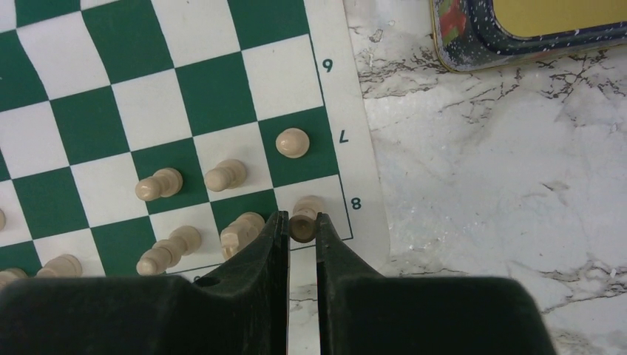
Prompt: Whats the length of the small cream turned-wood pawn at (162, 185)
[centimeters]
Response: Best guess, 2.5 cm.

